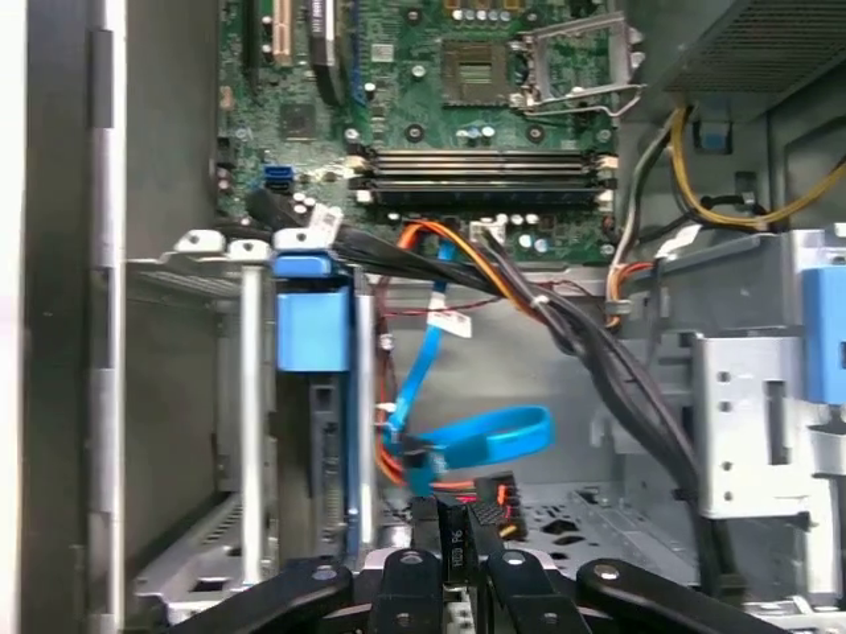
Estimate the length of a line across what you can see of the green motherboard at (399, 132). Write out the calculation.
True span ≈ 24.3 cm
Opposite edges: (218, 132), (614, 132)
Span in pixels = 614 − 218 = 396 px
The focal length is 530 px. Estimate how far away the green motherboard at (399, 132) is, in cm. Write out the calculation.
Distance = focal length × true span ÷ span in pixels = 530 × 24.3 ÷ 396 = 32.5 cm
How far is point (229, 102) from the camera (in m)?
0.313
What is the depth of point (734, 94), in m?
0.303
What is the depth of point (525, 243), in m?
0.315
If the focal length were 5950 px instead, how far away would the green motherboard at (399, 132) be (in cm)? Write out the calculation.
Distance = focal length × true span ÷ span in pixels = 5950 × 24.3 ÷ 396 = 365.1 cm
